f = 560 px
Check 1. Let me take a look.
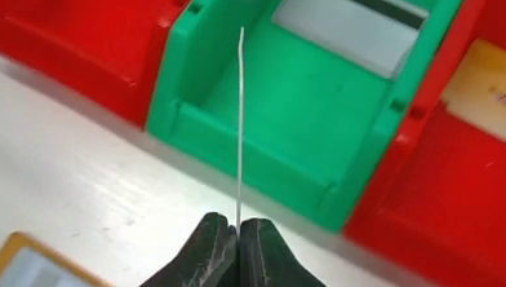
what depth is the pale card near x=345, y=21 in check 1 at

around 0.36 metres

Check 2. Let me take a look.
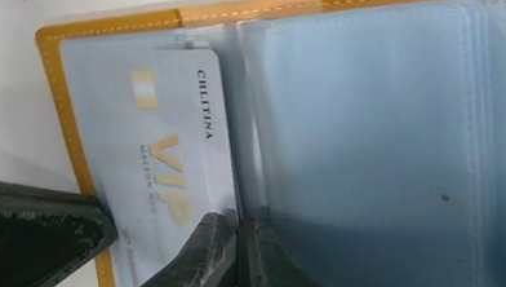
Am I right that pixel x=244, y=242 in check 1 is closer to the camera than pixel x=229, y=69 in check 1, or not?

yes

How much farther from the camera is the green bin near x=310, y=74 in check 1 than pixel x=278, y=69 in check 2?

0.23 metres

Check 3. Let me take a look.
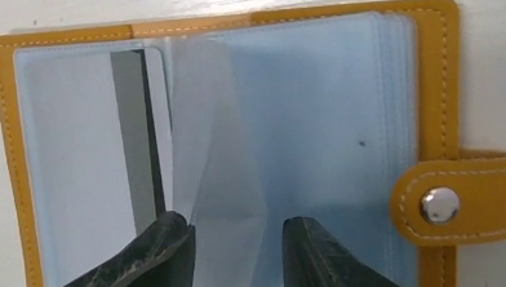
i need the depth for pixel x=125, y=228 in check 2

around 0.18 metres

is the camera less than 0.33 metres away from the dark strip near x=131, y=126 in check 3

yes

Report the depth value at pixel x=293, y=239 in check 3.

around 0.13 metres

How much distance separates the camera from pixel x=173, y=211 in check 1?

around 0.32 metres

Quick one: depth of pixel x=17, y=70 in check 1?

around 0.36 metres

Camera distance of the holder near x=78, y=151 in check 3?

around 0.20 metres

